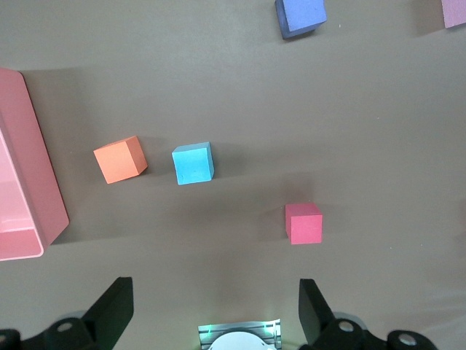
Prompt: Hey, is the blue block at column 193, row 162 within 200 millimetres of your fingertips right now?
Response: no

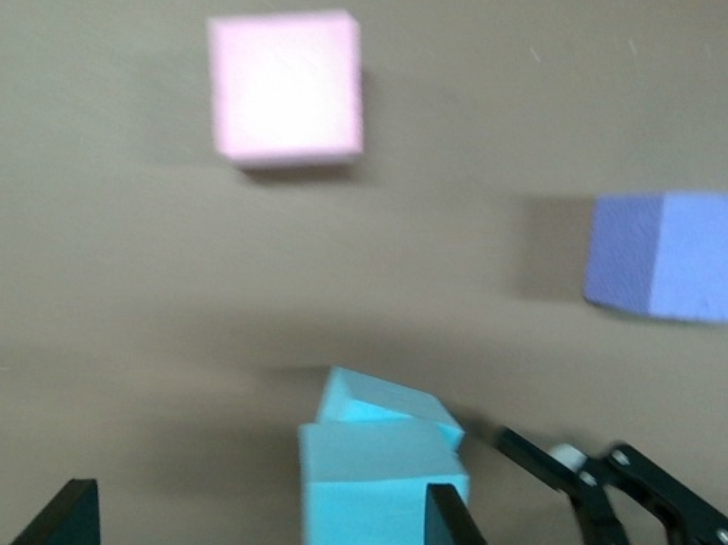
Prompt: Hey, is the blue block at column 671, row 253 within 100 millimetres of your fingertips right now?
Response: no

